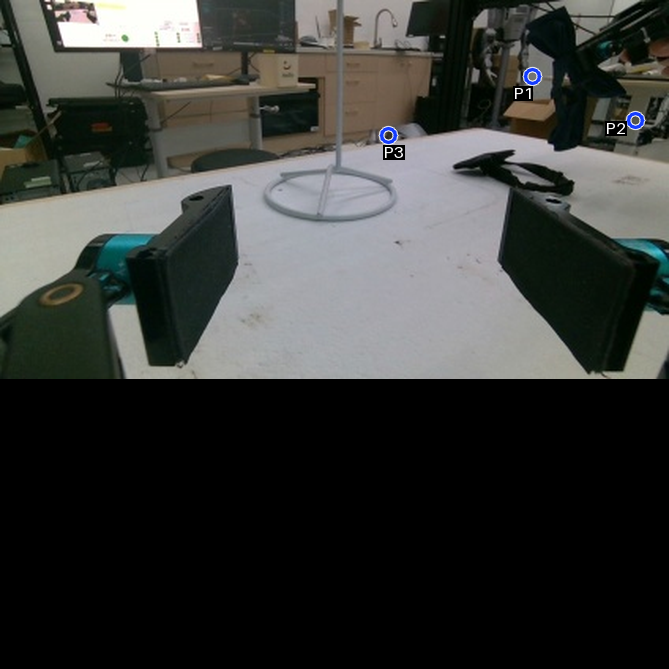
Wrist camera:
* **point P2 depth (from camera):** 1.68 m
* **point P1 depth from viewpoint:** 3.81 m
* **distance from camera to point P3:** 2.73 m
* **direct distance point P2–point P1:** 2.44 m
